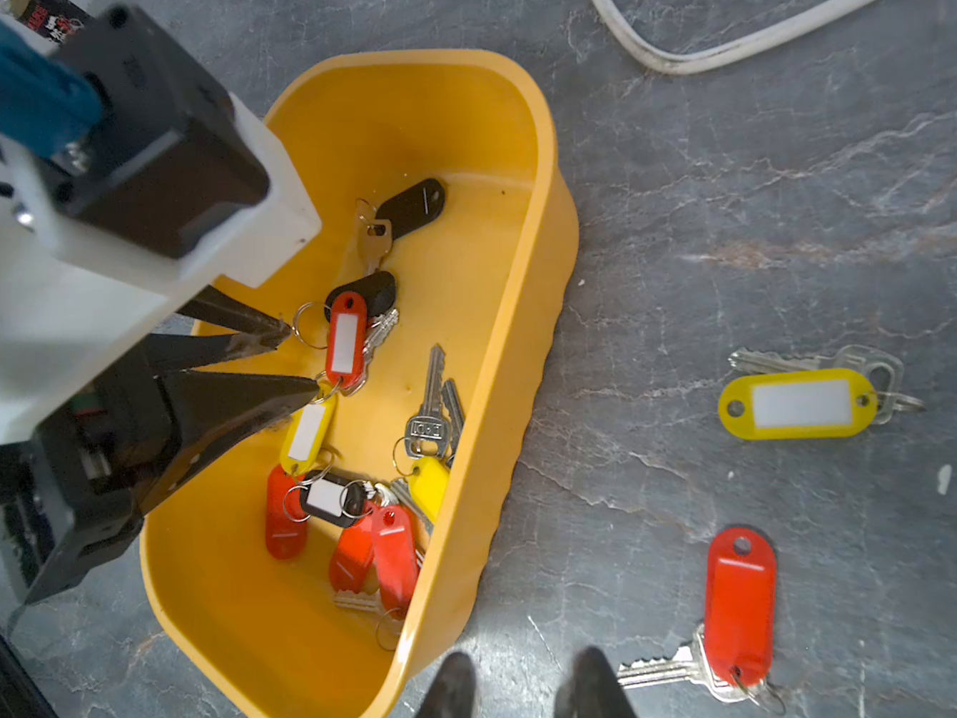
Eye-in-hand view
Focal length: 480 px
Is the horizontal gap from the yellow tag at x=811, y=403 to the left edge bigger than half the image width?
yes
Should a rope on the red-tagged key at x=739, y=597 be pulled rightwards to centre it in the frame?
no
